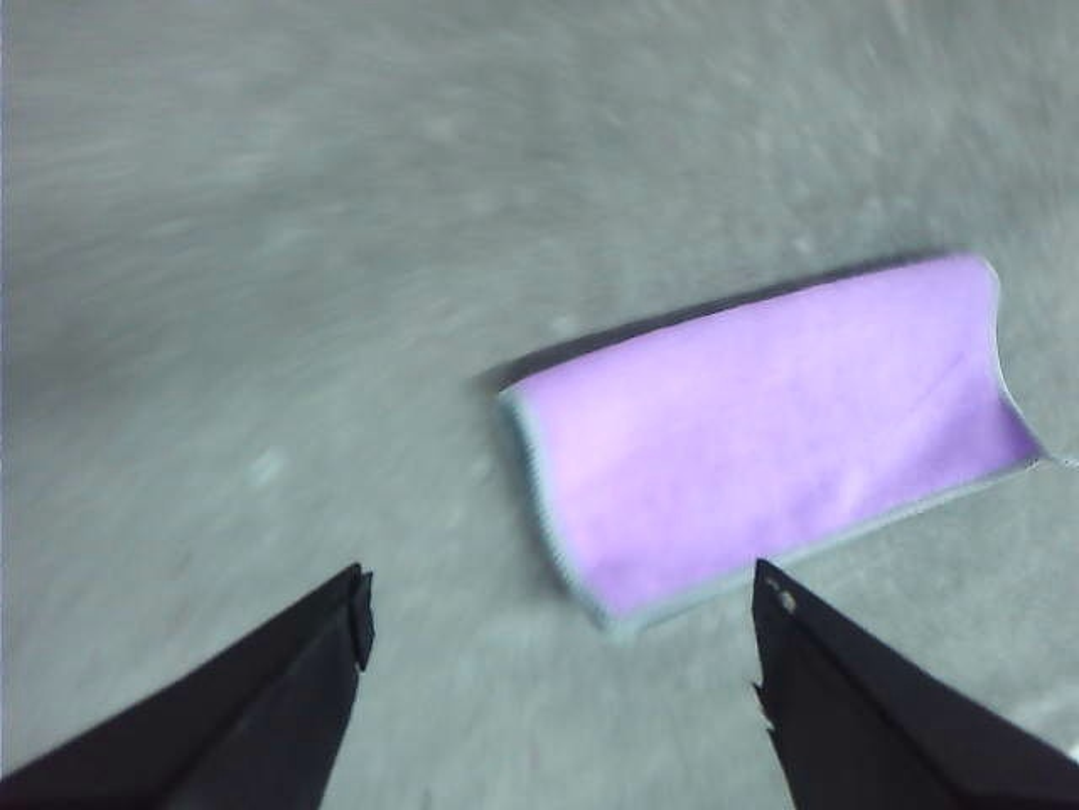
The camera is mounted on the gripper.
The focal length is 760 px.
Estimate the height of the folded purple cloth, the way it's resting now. 2.5 cm.
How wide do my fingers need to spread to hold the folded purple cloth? 11.1 cm.
